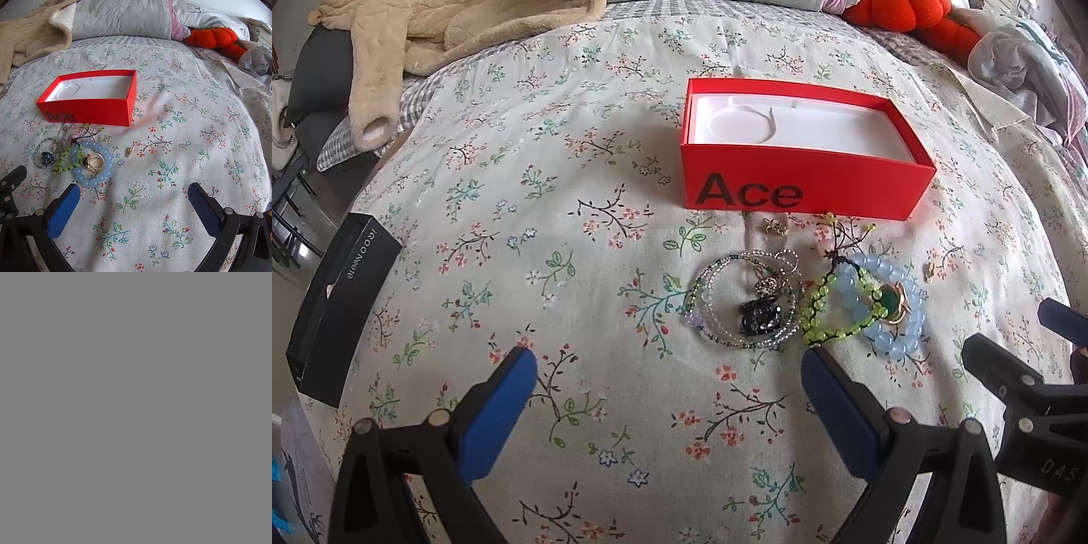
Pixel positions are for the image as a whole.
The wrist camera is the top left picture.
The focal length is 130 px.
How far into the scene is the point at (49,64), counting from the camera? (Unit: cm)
39.3 centimetres
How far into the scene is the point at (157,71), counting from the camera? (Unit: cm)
35.4 centimetres
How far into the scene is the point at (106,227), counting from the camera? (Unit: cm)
11.8 centimetres
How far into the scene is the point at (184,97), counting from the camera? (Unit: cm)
26.4 centimetres
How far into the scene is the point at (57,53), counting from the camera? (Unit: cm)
37.9 centimetres
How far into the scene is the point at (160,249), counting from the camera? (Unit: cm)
10.5 centimetres
